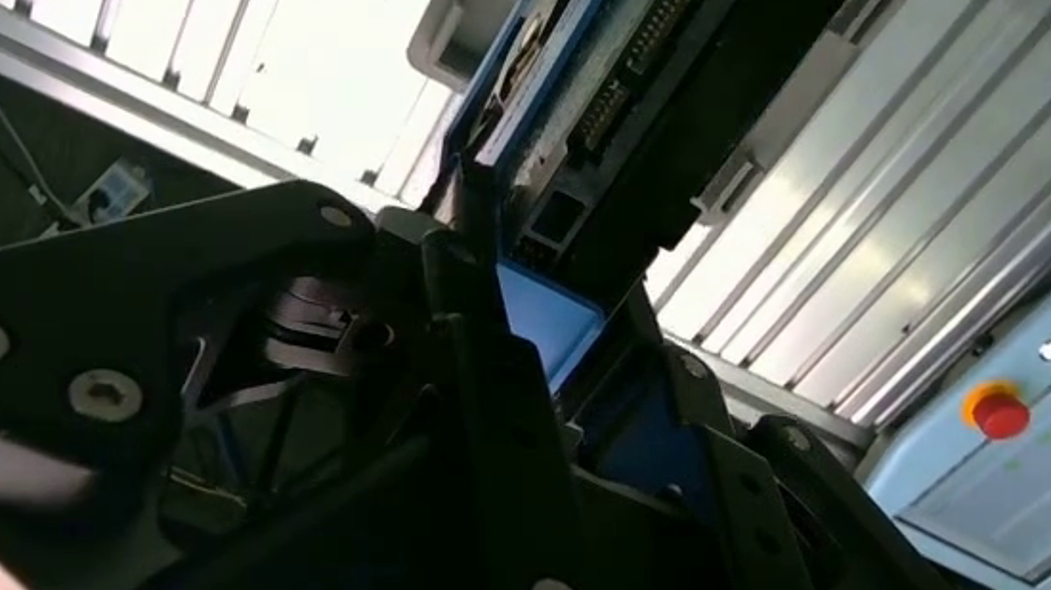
Edge to edge, the red button spans three centimetres.
From the viewpoint of this photo, the red button is forty-seven centimetres away.
